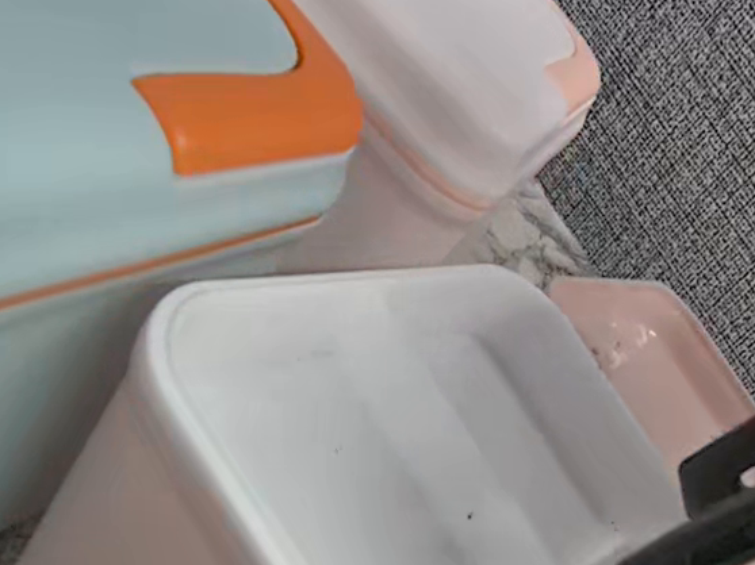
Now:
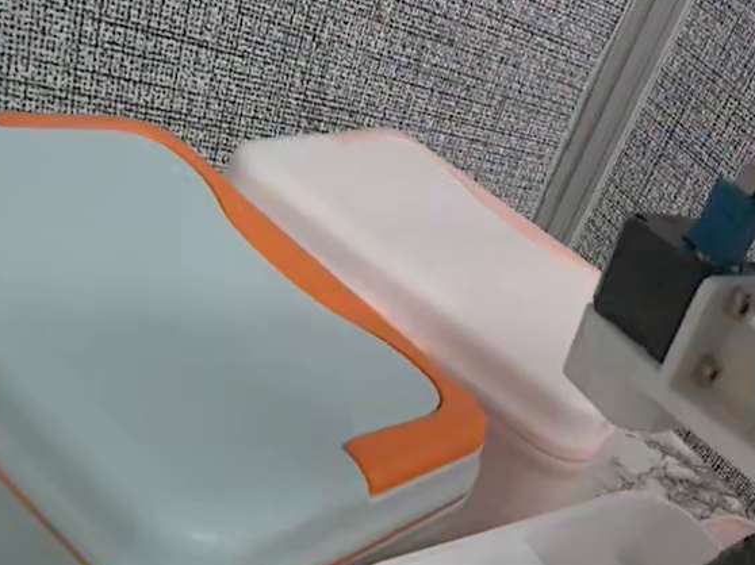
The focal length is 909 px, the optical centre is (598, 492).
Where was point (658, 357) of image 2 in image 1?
moved
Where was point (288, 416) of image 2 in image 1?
[44, 8]
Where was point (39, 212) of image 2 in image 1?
out of view
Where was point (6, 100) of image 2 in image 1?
out of view
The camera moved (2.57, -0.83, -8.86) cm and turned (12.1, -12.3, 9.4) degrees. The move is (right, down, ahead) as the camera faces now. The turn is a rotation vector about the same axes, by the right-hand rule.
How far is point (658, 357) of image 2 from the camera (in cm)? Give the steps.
Match in image 1: it moved, so can't triangulate
Depth by eye ≈ 21.6 cm
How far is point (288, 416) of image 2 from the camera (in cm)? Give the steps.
Match in image 1: (44, 8)
Lens distortion: small, but non-square pixels can throw off triangulation
Depth by eye ≈ 28.8 cm
